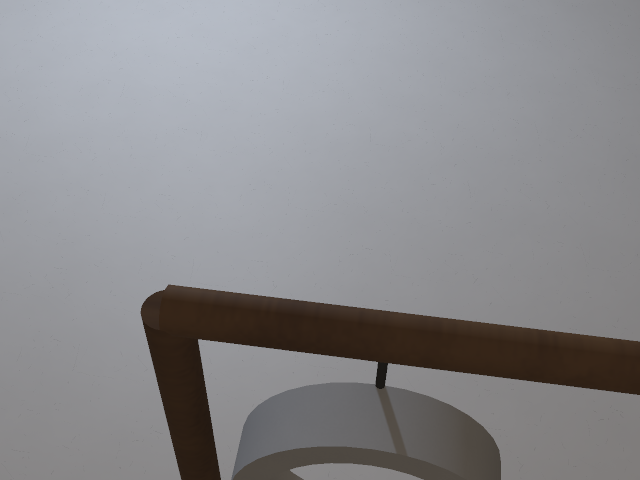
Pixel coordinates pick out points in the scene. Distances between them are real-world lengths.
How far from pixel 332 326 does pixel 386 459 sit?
49 mm

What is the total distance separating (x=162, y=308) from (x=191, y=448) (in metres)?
0.08

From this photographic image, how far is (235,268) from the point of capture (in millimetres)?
879

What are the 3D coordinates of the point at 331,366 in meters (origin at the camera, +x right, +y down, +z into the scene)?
(0.011, 0.125, 0.795)

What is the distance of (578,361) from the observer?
0.24 metres

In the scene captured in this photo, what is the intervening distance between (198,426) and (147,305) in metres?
0.06

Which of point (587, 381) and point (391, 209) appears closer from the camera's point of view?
point (587, 381)

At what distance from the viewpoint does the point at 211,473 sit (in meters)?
0.33

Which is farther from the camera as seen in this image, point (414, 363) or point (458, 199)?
point (458, 199)

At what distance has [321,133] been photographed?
1.04 m

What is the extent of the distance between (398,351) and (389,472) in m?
0.51

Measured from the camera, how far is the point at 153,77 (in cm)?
111.1

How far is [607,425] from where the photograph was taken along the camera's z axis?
75.5 centimetres

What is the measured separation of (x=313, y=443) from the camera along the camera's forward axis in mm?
258

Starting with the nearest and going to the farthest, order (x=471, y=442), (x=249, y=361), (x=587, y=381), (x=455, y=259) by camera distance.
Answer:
1. (x=587, y=381)
2. (x=471, y=442)
3. (x=249, y=361)
4. (x=455, y=259)

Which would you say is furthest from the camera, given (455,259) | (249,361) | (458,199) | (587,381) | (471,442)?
(458,199)

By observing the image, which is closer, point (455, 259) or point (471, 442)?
point (471, 442)

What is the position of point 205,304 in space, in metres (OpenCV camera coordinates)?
(-0.035, 0.020, 0.246)

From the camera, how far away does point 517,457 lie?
2.400 feet

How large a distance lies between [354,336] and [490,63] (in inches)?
38.40

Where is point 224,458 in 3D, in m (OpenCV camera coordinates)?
(-0.086, 0.198, 0.726)

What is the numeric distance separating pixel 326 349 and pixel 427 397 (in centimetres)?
4.7

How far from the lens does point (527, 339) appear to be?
9.42 inches
